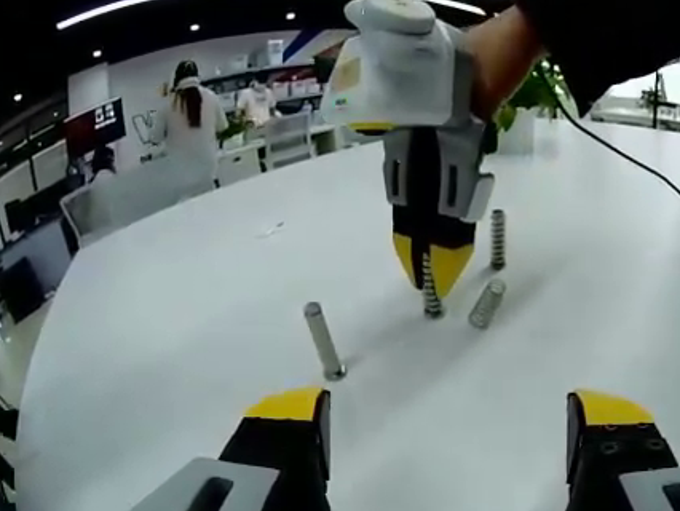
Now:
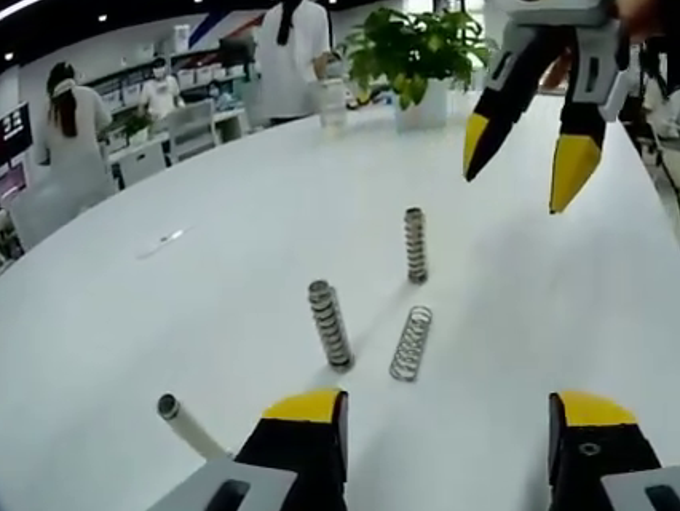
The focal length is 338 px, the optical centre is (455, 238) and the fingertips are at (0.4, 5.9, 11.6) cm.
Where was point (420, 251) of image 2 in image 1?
[501, 242]
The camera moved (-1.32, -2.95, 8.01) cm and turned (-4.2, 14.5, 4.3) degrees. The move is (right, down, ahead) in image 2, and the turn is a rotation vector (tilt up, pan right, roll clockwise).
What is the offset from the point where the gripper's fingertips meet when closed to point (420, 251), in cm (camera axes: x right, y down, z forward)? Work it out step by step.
In image 1: (501, 242)
Lens distortion: small
Without the rotation = (501, 242) rotated by (4.2, -14.5, -4.3) degrees = (414, 217)
Parallax in y = 217 − 251 = -34 px
Pixels from centre = 217 − 238 = -21 px
Depth = (focal length × move down − pixels from centre × move ahead) ÷ parallax = (338 × (-2.95) − (-21) × 8.01) ÷ (-34) = (-997.1 − (-168.21)) ÷ (-34) = -828.89 ÷ (-34) = 24.4 cm
Right of the camera = (x − centre x) × depth ÷ focal length = (420 − 455) × 24.4 ÷ 338 = -2.5 cm
Down from the camera = (y − centre y) × depth ÷ focal length = (251 − 238) × 24.4 ÷ 338 = 0.9 cm
Offset = (right, down, depth) − fingertips = (-2.5, 0.9, 24.4) − (0.4, 5.9, 11.6) = (-2.9, -5.0, 12.8) cm
Between the fingers? no
